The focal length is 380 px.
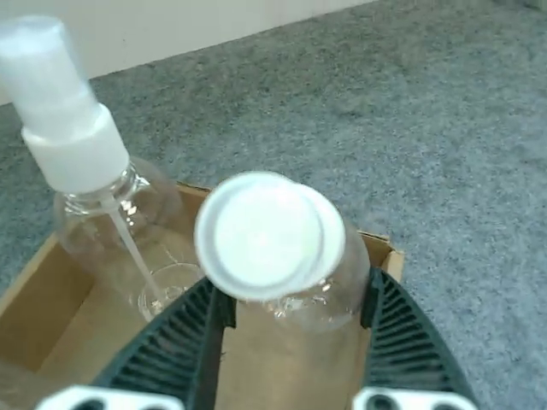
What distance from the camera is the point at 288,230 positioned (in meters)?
0.082

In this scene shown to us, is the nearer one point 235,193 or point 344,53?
point 235,193

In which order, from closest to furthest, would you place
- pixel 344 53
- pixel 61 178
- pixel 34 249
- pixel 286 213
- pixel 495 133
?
1. pixel 286 213
2. pixel 61 178
3. pixel 34 249
4. pixel 495 133
5. pixel 344 53

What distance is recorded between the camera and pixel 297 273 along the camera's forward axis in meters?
0.080

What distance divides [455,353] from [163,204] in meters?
0.146

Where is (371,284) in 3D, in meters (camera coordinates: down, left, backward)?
(0.025, -0.027, -0.120)

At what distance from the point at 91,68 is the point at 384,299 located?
30.0cm

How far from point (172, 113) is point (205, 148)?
4.6cm

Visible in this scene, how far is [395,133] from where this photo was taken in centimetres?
25.9

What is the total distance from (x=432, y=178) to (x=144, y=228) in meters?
0.174

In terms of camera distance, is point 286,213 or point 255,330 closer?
point 286,213

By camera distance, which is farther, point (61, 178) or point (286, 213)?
point (61, 178)

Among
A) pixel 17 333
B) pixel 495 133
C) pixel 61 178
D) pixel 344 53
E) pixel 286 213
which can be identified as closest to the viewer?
pixel 286 213

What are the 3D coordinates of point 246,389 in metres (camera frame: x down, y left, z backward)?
(0.083, 0.016, -0.174)

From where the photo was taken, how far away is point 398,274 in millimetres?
158

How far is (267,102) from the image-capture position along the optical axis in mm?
283

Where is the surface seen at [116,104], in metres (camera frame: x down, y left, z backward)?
(-0.076, 0.125, -0.291)

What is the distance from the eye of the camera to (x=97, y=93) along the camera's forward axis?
0.300 metres

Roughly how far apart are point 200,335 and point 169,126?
209 millimetres

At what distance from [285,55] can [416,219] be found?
0.176 meters

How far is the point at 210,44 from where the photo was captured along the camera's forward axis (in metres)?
0.329

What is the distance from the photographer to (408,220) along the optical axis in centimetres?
22.0

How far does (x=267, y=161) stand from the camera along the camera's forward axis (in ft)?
0.825
